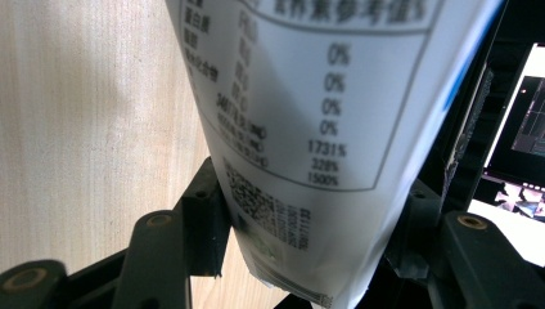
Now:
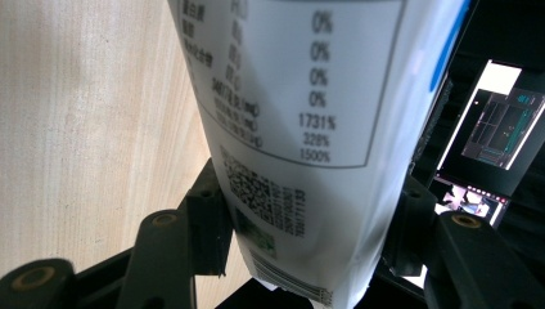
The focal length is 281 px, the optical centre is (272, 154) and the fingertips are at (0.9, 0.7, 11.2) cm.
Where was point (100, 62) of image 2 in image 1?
[135, 81]
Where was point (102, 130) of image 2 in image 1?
[139, 147]
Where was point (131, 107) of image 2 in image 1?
[166, 122]
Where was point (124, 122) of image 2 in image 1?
[159, 138]
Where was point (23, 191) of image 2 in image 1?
[72, 209]
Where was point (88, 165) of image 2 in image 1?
[128, 181]
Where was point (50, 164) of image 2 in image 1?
[95, 182]
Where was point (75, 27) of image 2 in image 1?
[110, 50]
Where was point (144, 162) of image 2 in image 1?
[180, 176]
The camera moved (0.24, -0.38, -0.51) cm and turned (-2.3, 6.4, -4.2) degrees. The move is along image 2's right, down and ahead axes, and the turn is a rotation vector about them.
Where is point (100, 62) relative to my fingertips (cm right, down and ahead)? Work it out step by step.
Same point in image 1: (135, 81)
Lens distortion: small
Without the rotation = (135, 81) rotated by (2.3, -6.4, 4.2) degrees = (98, 52)
Disparity in y = 52 - 62 = -10 px
Pixels from centre = 52 - 154 = -102 px
Depth = (focal length · move down - pixels from centre · move ahead) / disparity = (281 · (-0.38) - (-102) · (-0.51)) / (-10) = (-106.78 - 52.02) / (-10) = -158.8 / (-10) = 15.9 cm
Right of the camera = (x - centre x) · depth / focal length = (100 - 272) · 15.9 / 281 = -9.7 cm
Down from the camera = (y - centre y) · depth / focal length = (62 - 154) · 15.9 / 281 = -5.2 cm
From the fingertips = (right, down, depth) - fingertips = (-9.7, -5.2, 15.9) - (0.9, 0.7, 11.2) = (-10.6, -5.9, 4.7) cm
Between the fingers? no
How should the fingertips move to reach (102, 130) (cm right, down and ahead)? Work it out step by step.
Same point in image 1: (139, 147)
Lens distortion: small
Without the rotation = (139, 147) rotated by (2.3, -6.4, 4.2) degrees = (99, 123)
Disparity in y = 123 - 130 = -7 px, too small to triangulate
Depth by eye ≈ 17.5 cm
Right of the camera = (x - centre x) · depth / focal length = (102 - 272) · 17.5 / 281 = -10.6 cm
Down from the camera = (y - centre y) · depth / focal length = (130 - 154) · 17.5 / 281 = -1.5 cm
From the fingertips = (right, down, depth) - fingertips = (-10.6, -1.5, 17.5) - (0.9, 0.7, 11.2) = (-11.5, -2.2, 6.3) cm
Between the fingers? no
